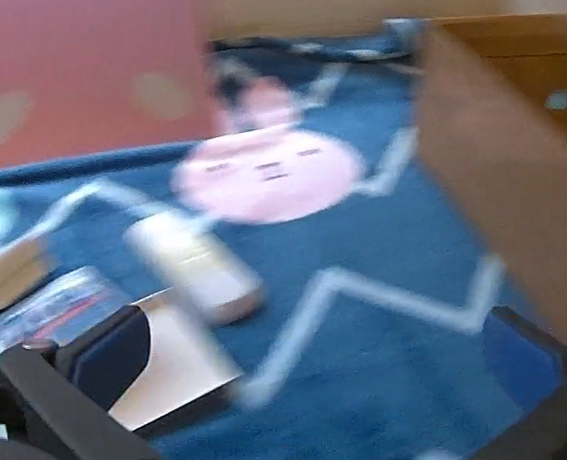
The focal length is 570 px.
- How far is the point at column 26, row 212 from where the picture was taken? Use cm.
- 43.0 centimeters
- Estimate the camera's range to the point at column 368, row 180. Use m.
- 0.481 meters
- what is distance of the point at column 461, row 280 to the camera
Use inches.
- 15.4 inches
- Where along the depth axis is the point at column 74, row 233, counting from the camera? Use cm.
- 41.7 centimeters
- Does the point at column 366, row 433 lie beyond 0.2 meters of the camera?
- yes
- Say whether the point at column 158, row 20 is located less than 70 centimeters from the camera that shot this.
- yes
